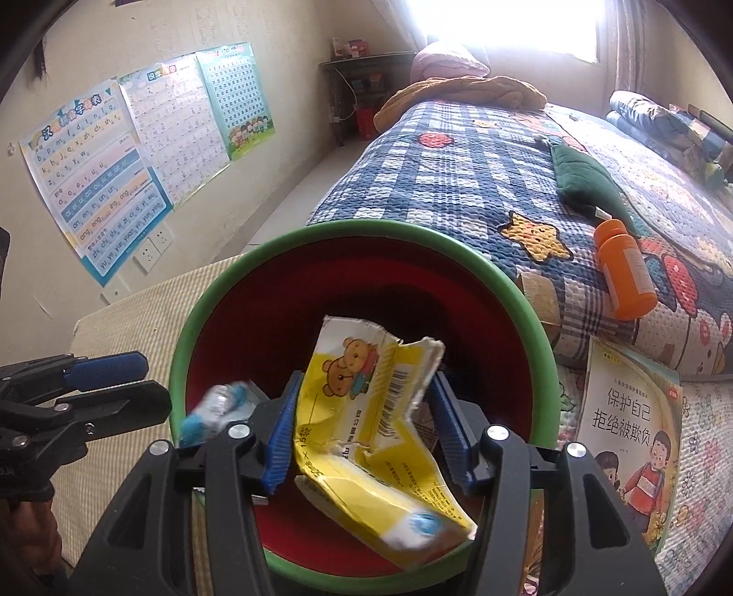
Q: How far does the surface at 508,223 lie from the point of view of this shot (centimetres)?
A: ~30.2 centimetres
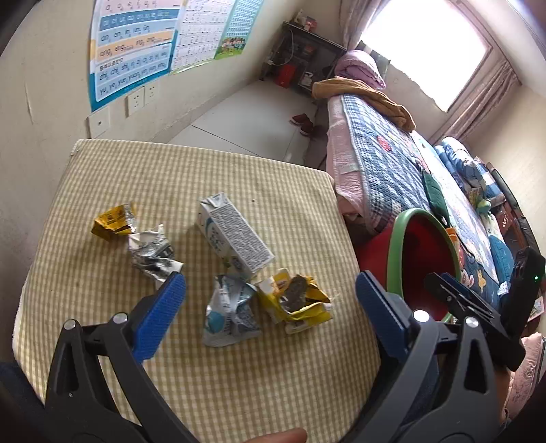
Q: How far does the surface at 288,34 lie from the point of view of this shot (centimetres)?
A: ~158.3 centimetres
